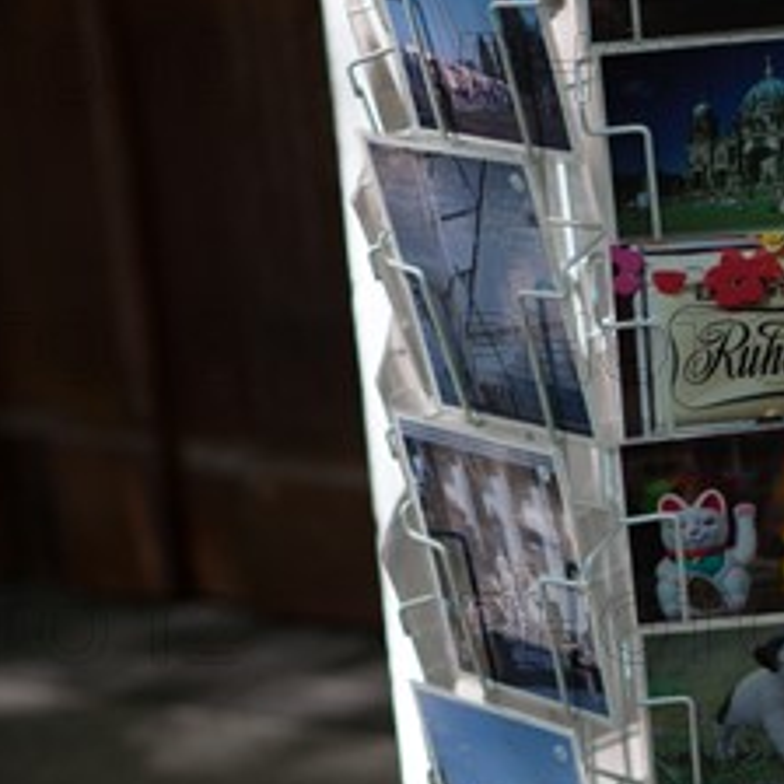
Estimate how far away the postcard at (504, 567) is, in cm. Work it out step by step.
Endpoints: (403, 420), (605, 714)
Actual size ≈ 21.3 cm
Size in the image = √((605 − 403)² + (714 − 420)²) = 357 px
Focal length ≈ 3060 px
Distance from the camera = focal length × actual size ÷ size in the image = 3060 × 21.3 ÷ 357 = 182.6 cm
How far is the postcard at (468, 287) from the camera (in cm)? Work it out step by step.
Endpoints: (369, 142), (589, 434)
Actual size ≈ 21.2 cm
Size in the image = √((589 − 369)² + (434 − 142)²) = 366 px
Distance from the camera = focal length × actual size ÷ size in the image = 3060 × 21.2 ÷ 366 = 177.2 cm
